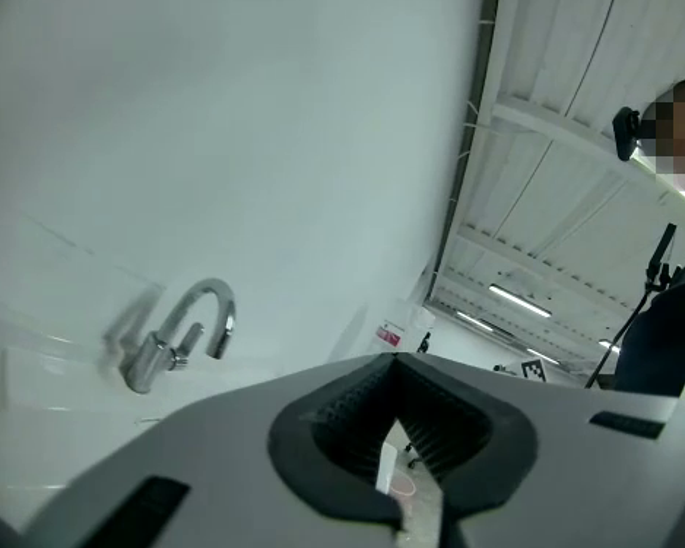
Input: Looking at this photo, would you say the point at (501,275) is nearer to the camera than the point at (324,325)?
Output: No
